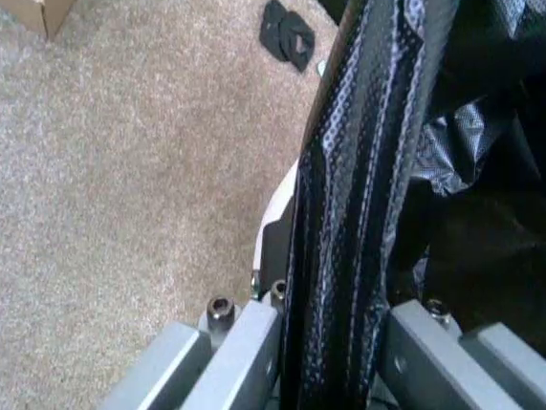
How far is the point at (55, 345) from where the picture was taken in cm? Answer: 28.5
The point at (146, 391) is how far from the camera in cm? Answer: 6.5
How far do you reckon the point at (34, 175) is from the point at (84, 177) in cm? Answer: 3.9
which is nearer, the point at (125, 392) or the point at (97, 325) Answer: point at (125, 392)
